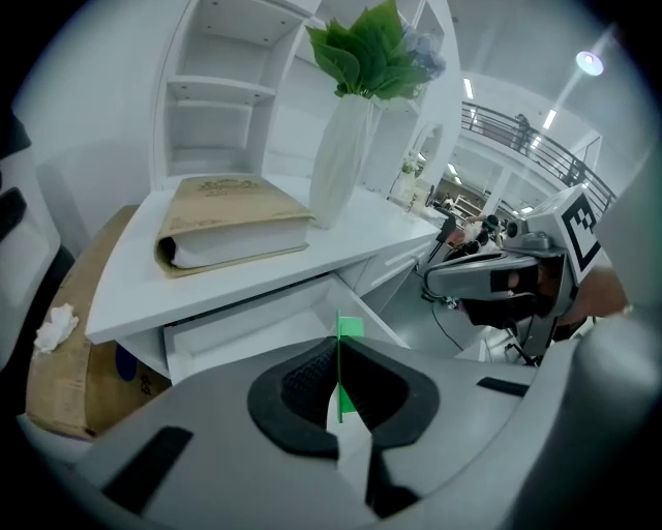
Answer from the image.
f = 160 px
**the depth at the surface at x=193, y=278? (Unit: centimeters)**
Around 11.5 centimeters.

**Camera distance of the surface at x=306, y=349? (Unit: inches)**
Roughly 3.4 inches from the viewpoint.

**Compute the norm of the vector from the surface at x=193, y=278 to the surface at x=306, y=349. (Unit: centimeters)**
They're about 12.1 centimeters apart.

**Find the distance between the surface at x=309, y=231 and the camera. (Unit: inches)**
That's 9.6 inches.

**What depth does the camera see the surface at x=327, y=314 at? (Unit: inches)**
The depth is 14.4 inches.

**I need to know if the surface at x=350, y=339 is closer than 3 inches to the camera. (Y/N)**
N.

